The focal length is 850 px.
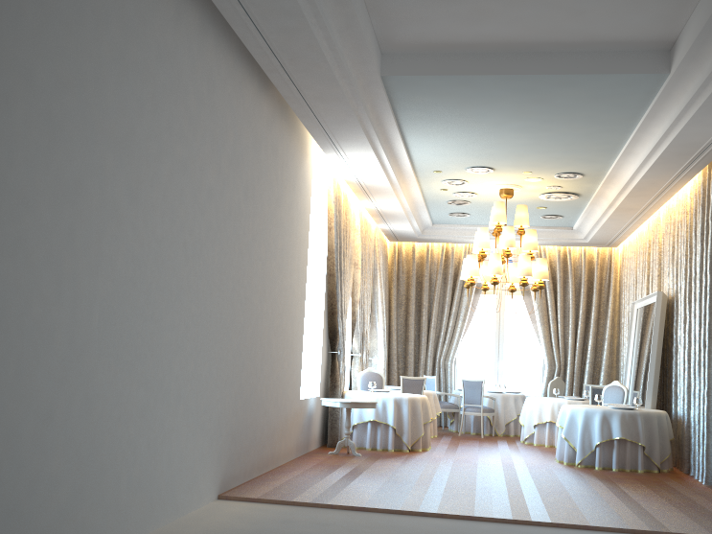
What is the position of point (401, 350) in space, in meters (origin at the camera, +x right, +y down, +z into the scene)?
(1.03, 1.88, 19.19)

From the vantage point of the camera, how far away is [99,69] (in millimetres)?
5237

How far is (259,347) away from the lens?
9.21 meters

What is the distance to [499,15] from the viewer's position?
7918 millimetres

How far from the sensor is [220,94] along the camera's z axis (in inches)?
300

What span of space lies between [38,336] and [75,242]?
655 mm

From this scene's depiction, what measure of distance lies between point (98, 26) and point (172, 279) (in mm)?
2095

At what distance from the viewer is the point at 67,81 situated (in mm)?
4849

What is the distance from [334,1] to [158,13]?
1591 mm

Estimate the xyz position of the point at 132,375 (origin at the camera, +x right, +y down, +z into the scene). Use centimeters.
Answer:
(-156, 76, 589)

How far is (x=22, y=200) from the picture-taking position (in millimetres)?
4416

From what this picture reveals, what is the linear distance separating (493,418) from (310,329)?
5473mm

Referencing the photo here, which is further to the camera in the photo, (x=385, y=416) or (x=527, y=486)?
(x=385, y=416)

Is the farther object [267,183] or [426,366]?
[426,366]

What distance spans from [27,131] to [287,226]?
234 inches

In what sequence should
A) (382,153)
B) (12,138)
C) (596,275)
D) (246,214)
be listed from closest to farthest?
(12,138) < (246,214) < (382,153) < (596,275)

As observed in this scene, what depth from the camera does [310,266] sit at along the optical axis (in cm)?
1297

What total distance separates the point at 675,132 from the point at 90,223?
712cm

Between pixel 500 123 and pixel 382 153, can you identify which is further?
pixel 382 153

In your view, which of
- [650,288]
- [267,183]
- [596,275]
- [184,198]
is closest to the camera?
[184,198]

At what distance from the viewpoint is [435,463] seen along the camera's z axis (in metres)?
11.5

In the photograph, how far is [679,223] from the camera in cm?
1305

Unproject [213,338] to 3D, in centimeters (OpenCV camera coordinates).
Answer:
(-129, 65, 763)
